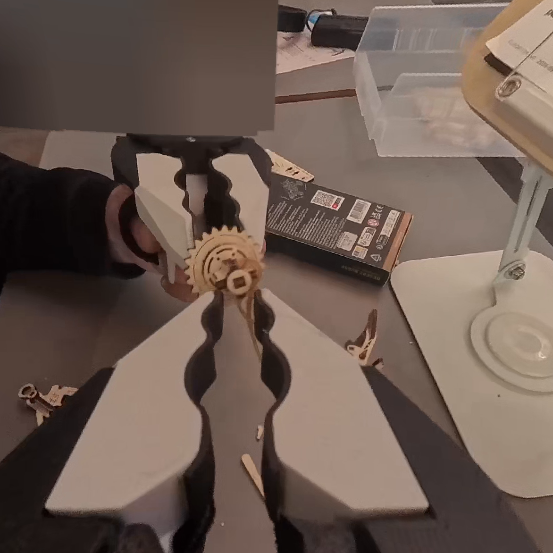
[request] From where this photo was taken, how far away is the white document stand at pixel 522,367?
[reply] 32.1 cm.
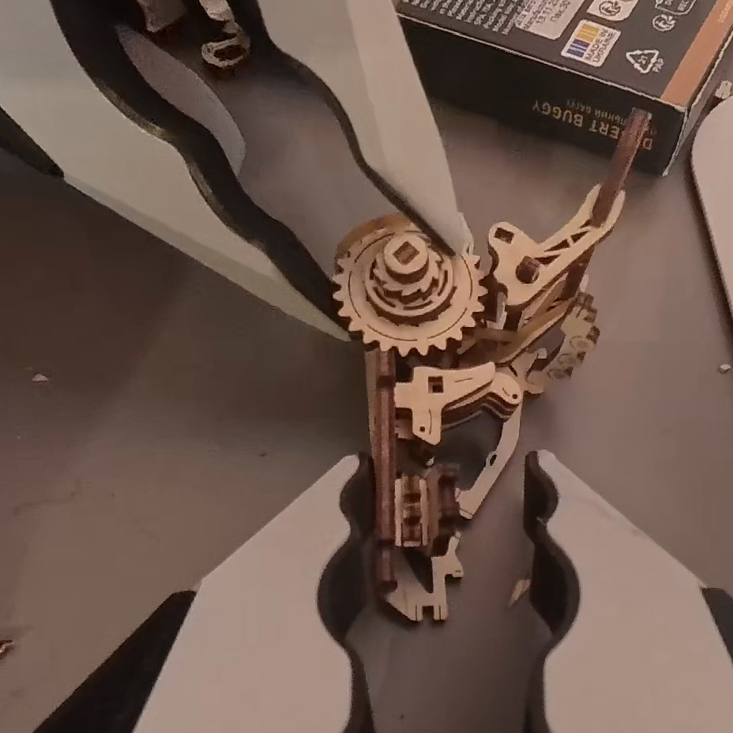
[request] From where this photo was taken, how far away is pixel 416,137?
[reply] 13.8 cm.
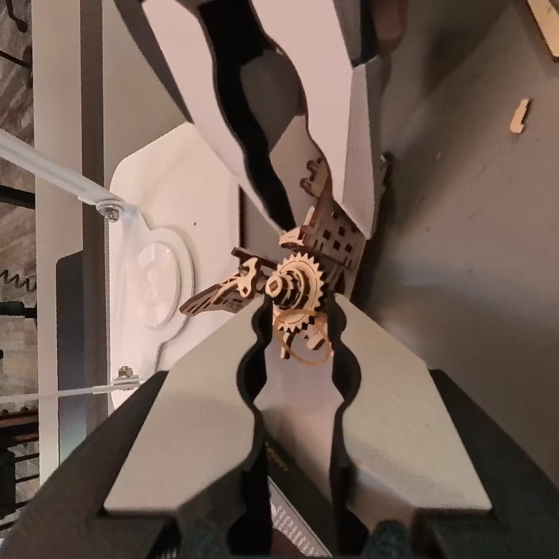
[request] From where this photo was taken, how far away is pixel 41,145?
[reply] 48.4 cm.
